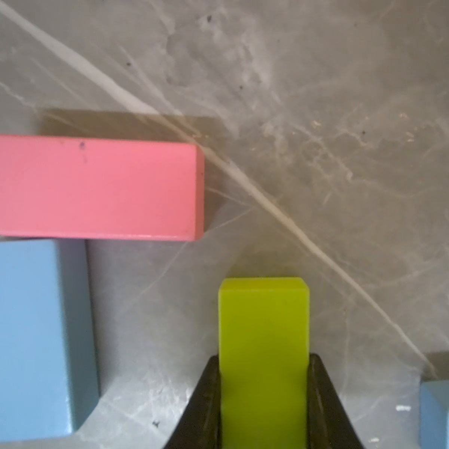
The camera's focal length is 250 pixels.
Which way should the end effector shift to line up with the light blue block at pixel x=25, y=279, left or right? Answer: left
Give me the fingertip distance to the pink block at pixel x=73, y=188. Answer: approx. 8.6cm
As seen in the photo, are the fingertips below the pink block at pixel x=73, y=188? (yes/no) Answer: yes
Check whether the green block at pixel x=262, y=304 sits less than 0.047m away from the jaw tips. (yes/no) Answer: yes
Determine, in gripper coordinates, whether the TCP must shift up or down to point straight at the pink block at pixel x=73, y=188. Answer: up
